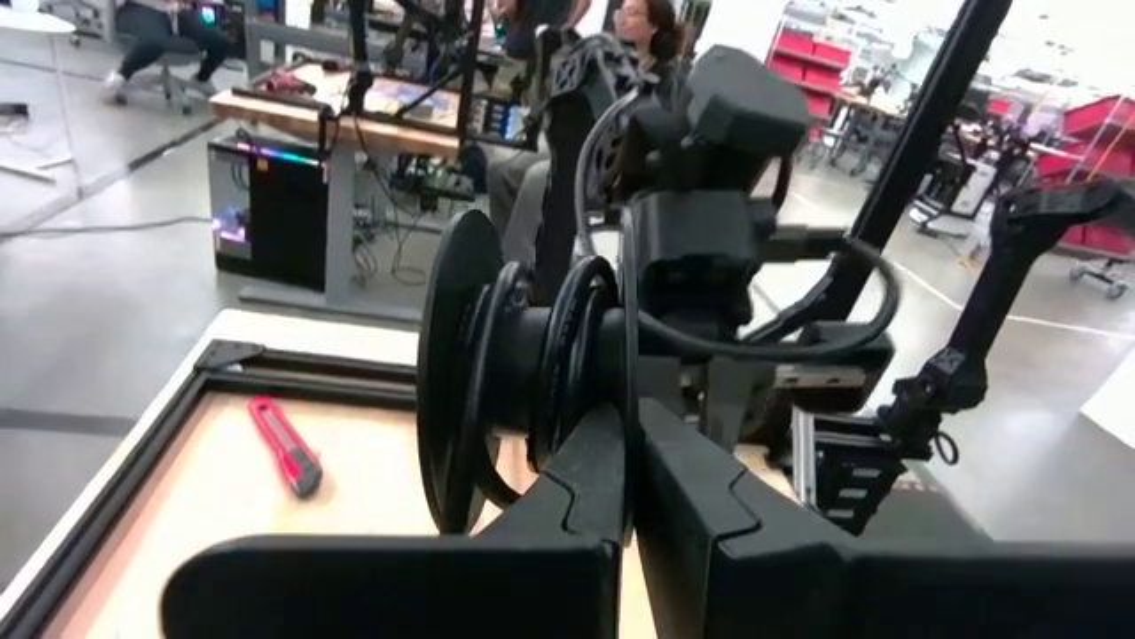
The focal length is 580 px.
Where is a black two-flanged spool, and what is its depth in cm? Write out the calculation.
Pixel: (522, 364)
Opposite edges: (419, 372), (626, 372)
Apparent span = 626 − 419 = 207 px
True span ≈ 4.1 cm
Distance = focal length × true span / apparent span = 580 × 4.1 / 207 = 11.5 cm
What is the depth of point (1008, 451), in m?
2.643
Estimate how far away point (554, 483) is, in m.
0.070
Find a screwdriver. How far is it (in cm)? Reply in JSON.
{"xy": [302, 471], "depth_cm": 57.2}
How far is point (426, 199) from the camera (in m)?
3.211
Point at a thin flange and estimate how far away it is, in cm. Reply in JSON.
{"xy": [467, 263], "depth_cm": 12.8}
